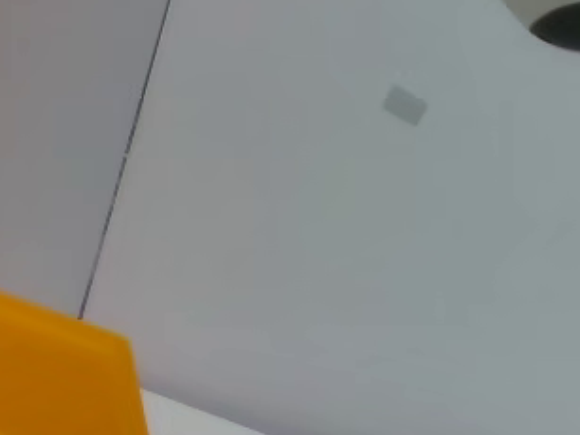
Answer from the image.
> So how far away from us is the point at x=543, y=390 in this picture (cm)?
~85.2 cm
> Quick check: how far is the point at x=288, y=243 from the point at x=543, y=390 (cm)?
~22.1 cm
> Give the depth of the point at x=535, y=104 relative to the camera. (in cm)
~83.9 cm
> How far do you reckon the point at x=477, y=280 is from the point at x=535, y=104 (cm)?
~13.8 cm
